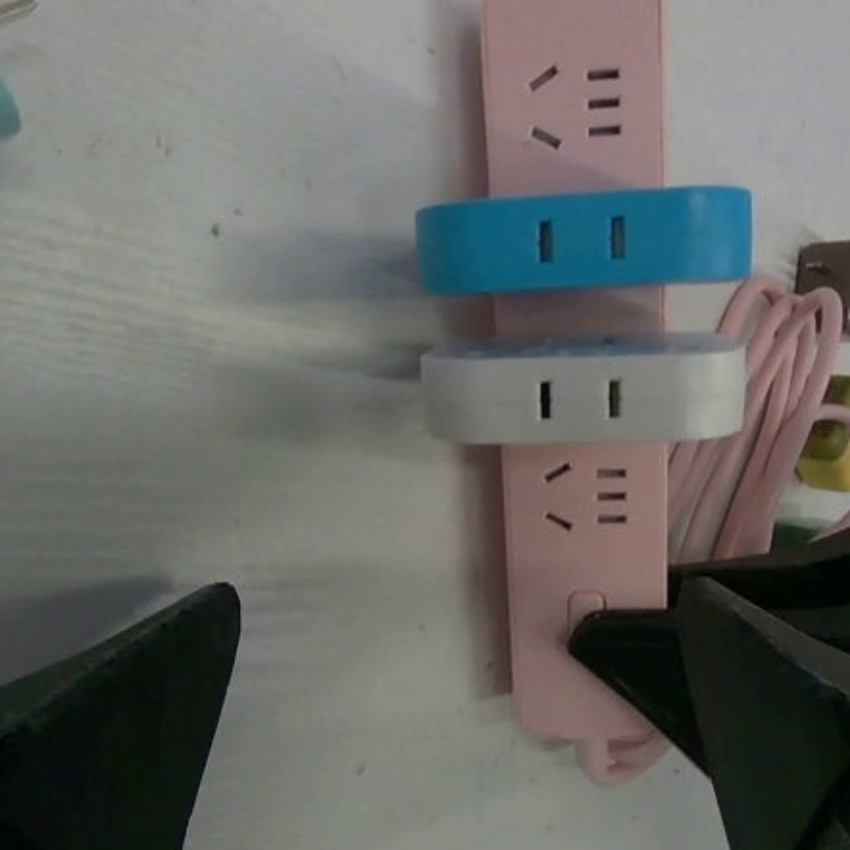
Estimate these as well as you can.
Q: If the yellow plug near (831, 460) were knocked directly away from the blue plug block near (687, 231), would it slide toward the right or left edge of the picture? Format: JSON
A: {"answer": "right"}
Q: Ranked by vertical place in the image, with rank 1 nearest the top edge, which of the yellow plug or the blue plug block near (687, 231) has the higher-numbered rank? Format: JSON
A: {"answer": "the yellow plug"}
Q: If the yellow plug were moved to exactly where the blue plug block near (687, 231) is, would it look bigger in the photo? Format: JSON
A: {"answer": "yes"}
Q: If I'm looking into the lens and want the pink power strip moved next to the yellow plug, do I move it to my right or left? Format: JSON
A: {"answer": "left"}
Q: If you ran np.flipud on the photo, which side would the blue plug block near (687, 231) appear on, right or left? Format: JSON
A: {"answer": "right"}
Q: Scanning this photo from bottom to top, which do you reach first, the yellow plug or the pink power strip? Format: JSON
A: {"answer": "the yellow plug"}
